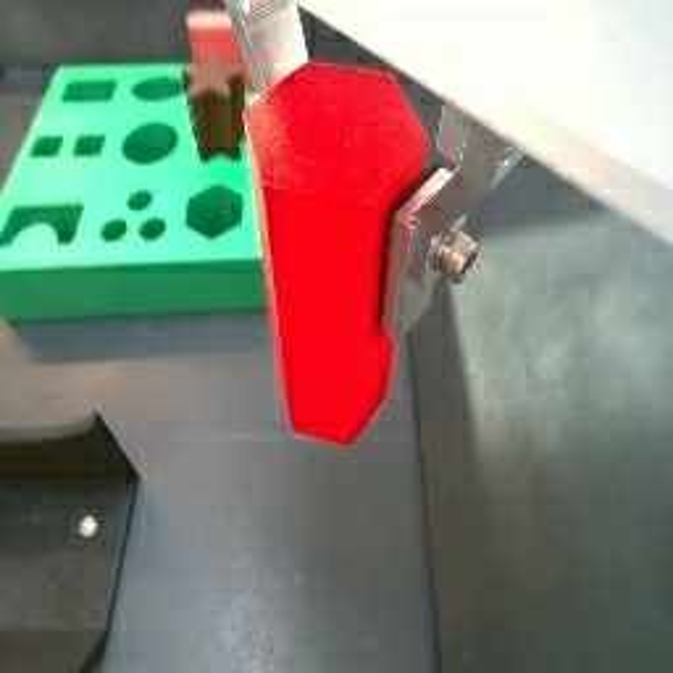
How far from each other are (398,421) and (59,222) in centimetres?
32.1

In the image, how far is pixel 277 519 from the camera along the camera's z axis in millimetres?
287

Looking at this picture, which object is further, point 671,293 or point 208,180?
point 208,180

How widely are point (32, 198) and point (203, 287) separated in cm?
16.2

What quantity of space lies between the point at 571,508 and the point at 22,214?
443 millimetres

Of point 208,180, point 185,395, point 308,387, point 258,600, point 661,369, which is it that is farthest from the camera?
point 208,180

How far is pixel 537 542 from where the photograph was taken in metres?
0.225

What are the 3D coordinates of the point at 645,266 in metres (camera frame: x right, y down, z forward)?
(0.177, -0.029, 0.227)

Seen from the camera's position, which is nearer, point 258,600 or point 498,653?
point 498,653

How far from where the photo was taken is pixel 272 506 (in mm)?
291

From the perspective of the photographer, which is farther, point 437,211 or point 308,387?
point 308,387

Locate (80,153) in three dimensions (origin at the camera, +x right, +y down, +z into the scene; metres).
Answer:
(-0.241, -0.133, 0.394)

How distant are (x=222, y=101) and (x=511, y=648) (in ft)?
1.180

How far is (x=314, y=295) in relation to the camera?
0.124 meters

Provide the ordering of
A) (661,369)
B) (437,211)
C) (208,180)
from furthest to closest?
(208,180) → (661,369) → (437,211)

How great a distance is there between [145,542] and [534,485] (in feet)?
0.822

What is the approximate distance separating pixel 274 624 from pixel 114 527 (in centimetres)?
11.9

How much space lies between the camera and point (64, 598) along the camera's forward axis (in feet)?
0.833

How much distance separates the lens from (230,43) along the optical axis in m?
0.415

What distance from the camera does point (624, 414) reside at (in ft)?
0.698

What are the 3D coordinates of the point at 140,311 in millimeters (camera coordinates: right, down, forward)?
(-165, -16, 357)

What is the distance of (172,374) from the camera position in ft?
1.101

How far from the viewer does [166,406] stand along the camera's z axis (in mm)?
323
